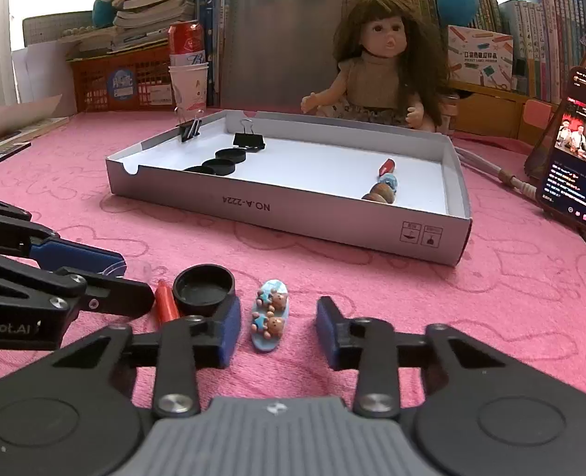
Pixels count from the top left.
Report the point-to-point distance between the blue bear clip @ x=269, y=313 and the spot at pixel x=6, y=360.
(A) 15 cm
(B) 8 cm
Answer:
A
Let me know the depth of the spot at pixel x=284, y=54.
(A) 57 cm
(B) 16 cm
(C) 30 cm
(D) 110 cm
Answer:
A
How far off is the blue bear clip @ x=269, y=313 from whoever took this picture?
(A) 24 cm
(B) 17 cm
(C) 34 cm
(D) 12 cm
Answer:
B
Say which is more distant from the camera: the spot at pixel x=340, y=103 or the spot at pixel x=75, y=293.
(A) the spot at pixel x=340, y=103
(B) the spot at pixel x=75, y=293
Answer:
A
